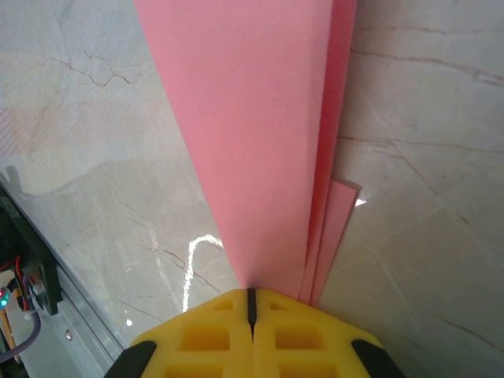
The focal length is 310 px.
**How far must the end effector move forward until its tips are level with the salmon-pink paper sheet at (240, 64)? Tell me briefly.**
0.008 metres from the fingertips.

**In which direction and by how much should the end effector translate sideways to align with the salmon-pink paper sheet at (240, 64)? Answer in a sentence.**
It's 0.003 metres to the left.

**What vertical correction in the tool frame aligns the tool tip with the salmon-pink paper sheet at (240, 64)? Answer in a sentence.**
Jog 0.067 metres up.

